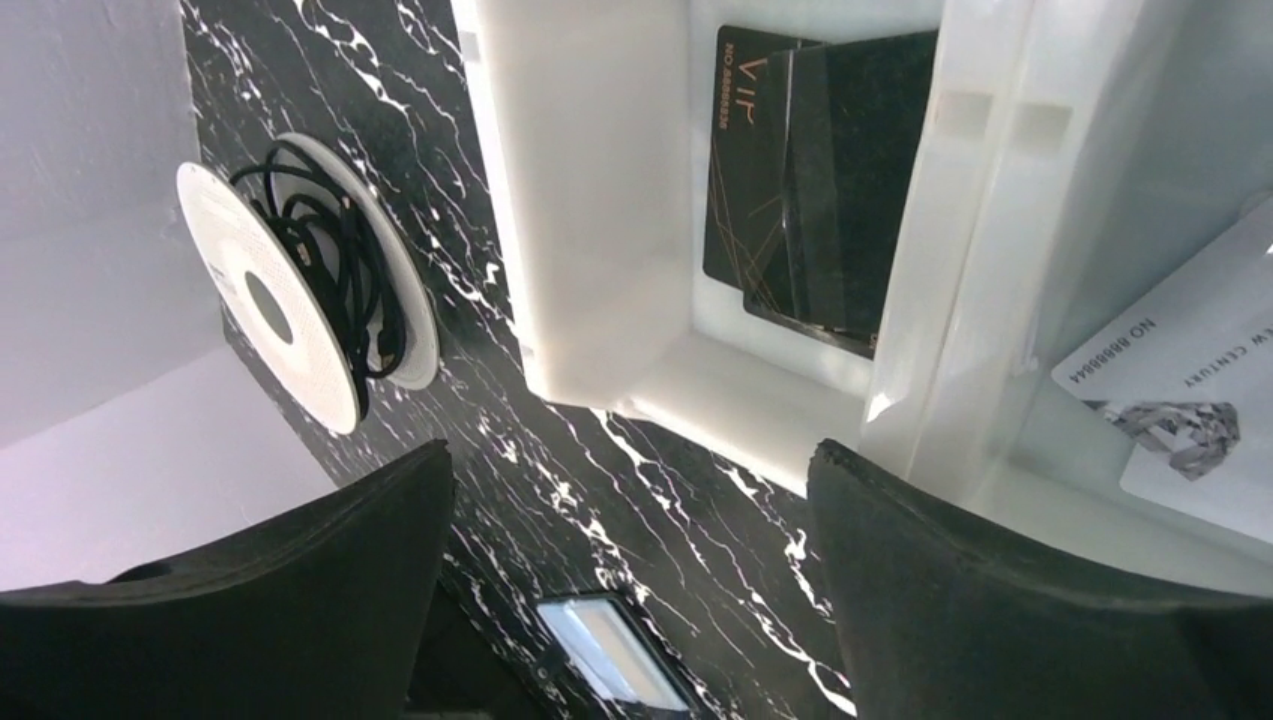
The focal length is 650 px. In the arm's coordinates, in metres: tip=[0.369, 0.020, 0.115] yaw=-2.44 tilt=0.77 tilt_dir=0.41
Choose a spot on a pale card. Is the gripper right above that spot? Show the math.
Pale card: pixel (1186, 405)
Going straight down, the gripper lands at: (835, 286)
Gap right in the picture ≈ 0.093 m
Gap up in the picture ≈ 0.003 m
Picture right, in the arm's axes = (cos(yaw), sin(yaw)) = (cos(-2.44), sin(-2.44)) = (-0.764, -0.645)
Picture up, in the arm's axes = (-sin(yaw), cos(yaw)) = (0.645, -0.764)
Move = gap right · picture right + gap up · picture up = 0.093 · (-0.764, -0.645) + 0.003 · (0.645, -0.764) = (-0.069, -0.062) m
Target = tip + move = (0.369, 0.020) + (-0.069, -0.062) = (0.300, -0.042) m
Distance to move = √((-0.069)² + (-0.062)²) = 0.093 m
Lined up (within 0.02 m)? 0.093 ≥ 0.02, so no
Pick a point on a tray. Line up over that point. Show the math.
Tray: pixel (601, 225)
Going straight down, the gripper lands at: (835, 286)
Gap right in the picture ≈ -0.060 m
Gap up in the picture ≈ 0.017 m
Picture right, in the arm's axes = (cos(yaw), sin(yaw)) = (cos(-2.44), sin(-2.44)) = (-0.764, -0.645)
Picture up, in the arm's axes = (-sin(yaw), cos(yaw)) = (0.645, -0.764)
Move = gap right · picture right + gap up · picture up = -0.060 · (-0.764, -0.645) + 0.017 · (0.645, -0.764) = (0.057, 0.026) m
Target = tip + move = (0.369, 0.020) + (0.057, 0.026) = (0.426, 0.046) m
Distance to move = √(0.057² + 0.026²) = 0.063 m
Lined up to begin with (within 0.02 m)? 0.063 ≥ 0.02, so no
